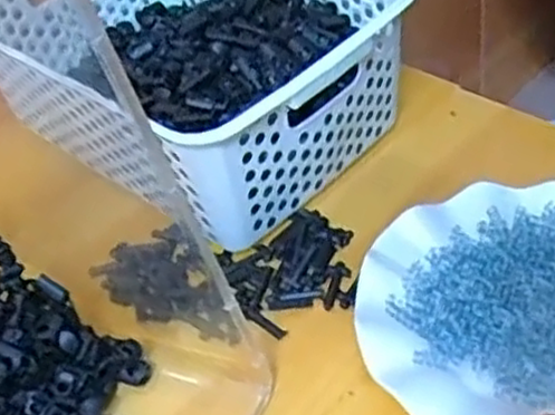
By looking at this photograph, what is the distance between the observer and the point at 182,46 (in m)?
0.589

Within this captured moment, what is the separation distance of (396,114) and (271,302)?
19.7cm

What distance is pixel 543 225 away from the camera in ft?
1.601

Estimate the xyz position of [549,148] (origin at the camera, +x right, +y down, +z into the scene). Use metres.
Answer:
(0.197, -0.042, 0.580)

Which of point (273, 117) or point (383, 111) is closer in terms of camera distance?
point (273, 117)

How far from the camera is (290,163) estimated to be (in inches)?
20.30

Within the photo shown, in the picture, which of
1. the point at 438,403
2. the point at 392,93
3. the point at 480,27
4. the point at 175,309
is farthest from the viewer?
the point at 480,27

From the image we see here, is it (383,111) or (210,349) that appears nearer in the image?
(210,349)

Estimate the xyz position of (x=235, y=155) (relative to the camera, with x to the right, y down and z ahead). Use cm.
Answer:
(-2.4, -3.0, 47.2)

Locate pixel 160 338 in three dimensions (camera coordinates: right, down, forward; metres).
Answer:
(-0.070, 0.079, 0.497)

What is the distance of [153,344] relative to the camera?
0.493 metres

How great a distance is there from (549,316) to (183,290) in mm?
225

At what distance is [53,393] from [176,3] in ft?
1.307

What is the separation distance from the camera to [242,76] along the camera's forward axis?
53.6cm

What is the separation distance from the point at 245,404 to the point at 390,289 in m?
0.105

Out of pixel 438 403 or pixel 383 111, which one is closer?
pixel 438 403

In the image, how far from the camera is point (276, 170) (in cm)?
50.8

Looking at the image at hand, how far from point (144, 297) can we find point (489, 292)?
0.216 m

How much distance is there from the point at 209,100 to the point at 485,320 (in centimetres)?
22.4

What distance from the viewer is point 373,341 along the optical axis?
446 millimetres

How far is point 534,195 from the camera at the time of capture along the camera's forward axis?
502 millimetres

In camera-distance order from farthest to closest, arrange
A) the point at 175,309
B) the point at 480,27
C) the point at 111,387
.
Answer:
the point at 480,27 > the point at 175,309 > the point at 111,387

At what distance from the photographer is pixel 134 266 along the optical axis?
541mm
